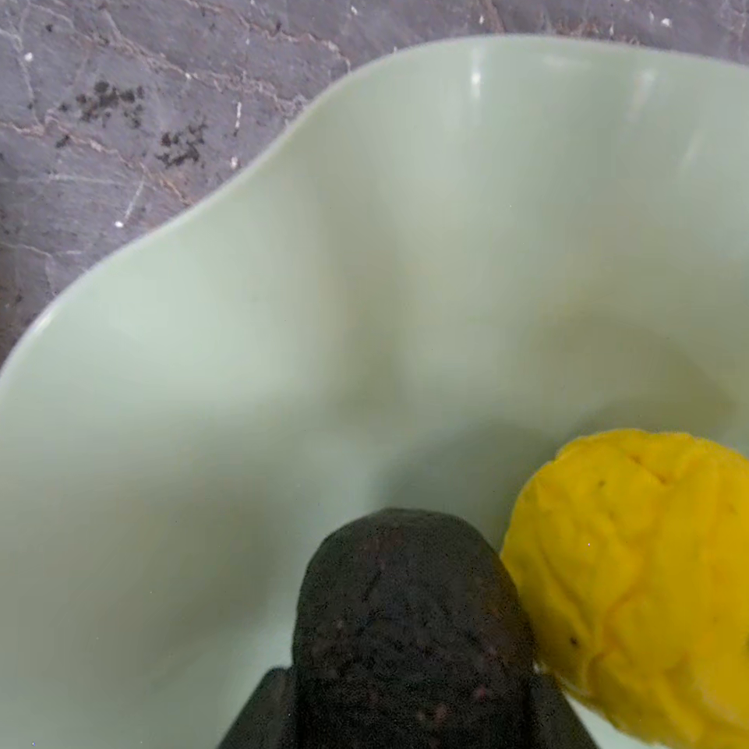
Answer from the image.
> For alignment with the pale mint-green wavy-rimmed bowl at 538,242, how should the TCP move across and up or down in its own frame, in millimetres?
26 right, 65 up
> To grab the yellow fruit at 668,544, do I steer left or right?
right
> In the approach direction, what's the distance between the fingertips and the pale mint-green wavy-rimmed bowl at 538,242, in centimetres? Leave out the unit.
4.5
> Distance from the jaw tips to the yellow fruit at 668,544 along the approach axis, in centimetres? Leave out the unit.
1.2
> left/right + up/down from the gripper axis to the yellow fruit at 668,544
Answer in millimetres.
47 right, 21 up
